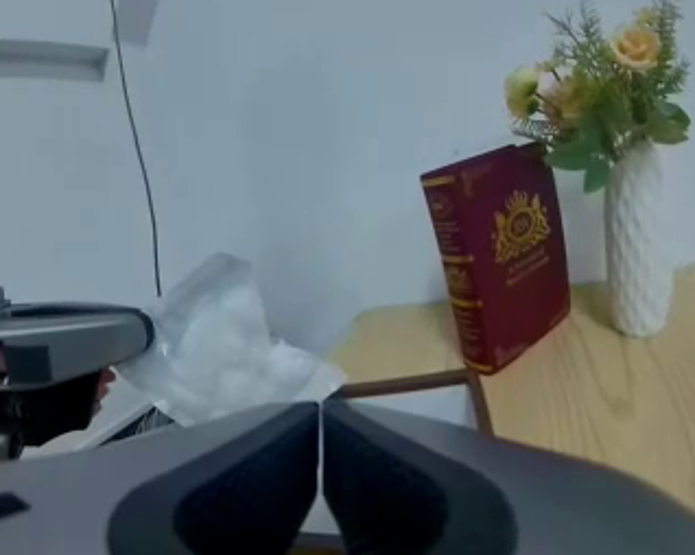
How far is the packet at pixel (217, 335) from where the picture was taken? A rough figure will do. Approx. 7 inches
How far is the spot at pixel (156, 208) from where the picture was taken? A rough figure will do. Approx. 29 inches
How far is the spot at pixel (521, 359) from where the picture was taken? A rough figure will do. Approx. 14 inches
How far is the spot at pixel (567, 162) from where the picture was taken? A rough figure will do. Approx. 10 inches
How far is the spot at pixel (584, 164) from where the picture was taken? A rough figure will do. Approx. 10 inches
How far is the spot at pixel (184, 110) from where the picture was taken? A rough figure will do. Approx. 24 inches
